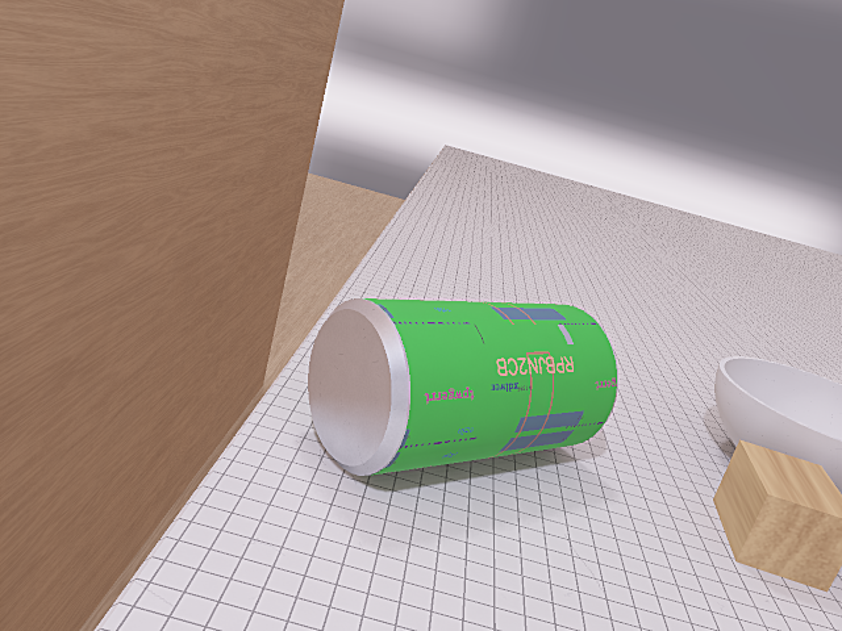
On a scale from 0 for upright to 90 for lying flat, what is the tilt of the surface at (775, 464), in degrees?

90°

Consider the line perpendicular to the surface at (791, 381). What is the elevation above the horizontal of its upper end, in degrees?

12°

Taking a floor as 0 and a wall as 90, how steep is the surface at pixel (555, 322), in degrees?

18°

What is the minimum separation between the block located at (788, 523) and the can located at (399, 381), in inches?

2.3 inches

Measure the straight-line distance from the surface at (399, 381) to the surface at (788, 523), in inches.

6.5 inches

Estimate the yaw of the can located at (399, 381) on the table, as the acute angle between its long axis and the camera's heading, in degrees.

50°

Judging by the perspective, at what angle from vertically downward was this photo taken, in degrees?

72°

